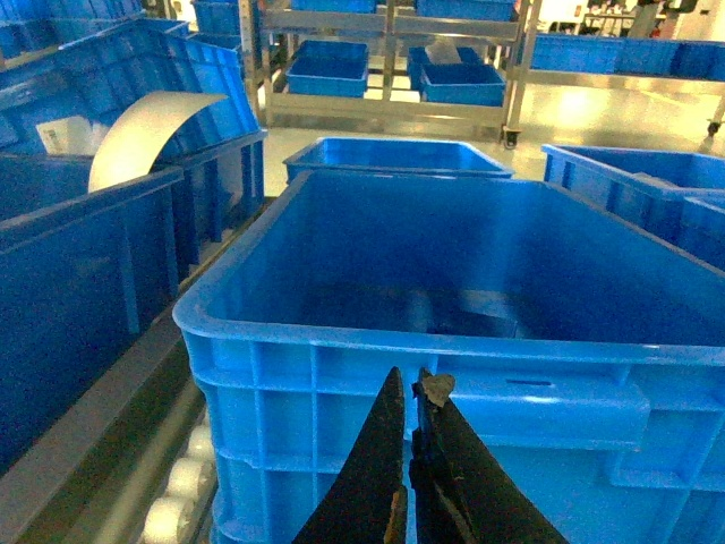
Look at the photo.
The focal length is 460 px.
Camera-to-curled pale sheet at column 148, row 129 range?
512 mm
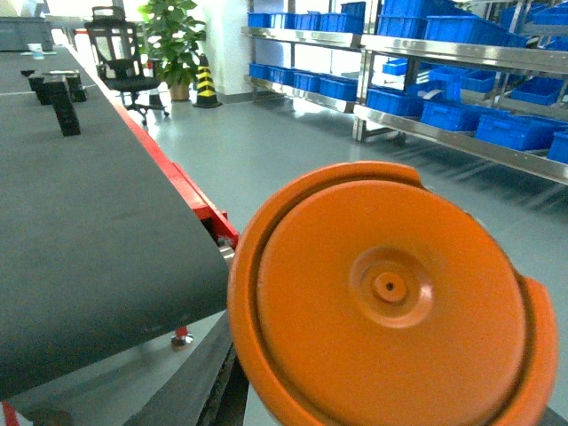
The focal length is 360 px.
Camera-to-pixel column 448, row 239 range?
67 mm
